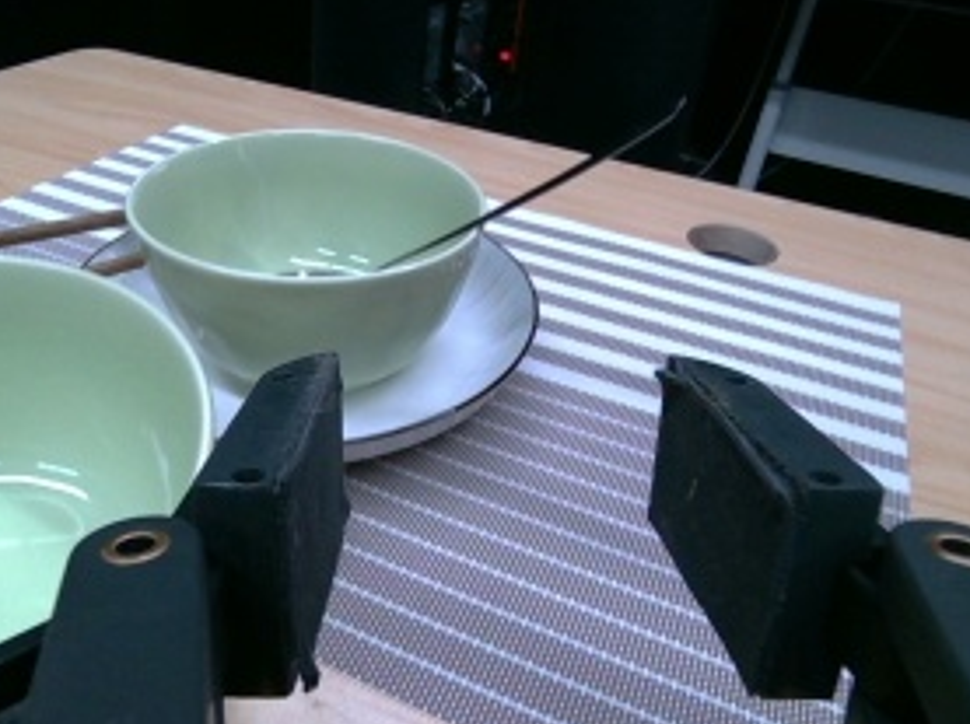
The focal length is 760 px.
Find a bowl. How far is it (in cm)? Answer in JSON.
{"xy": [264, 208], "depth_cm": 31.2}
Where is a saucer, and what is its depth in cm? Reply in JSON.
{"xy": [474, 351], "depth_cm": 30.2}
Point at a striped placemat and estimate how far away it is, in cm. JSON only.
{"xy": [516, 617], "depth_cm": 22.0}
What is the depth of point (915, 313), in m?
0.373
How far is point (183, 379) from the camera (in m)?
0.160
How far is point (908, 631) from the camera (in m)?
0.062
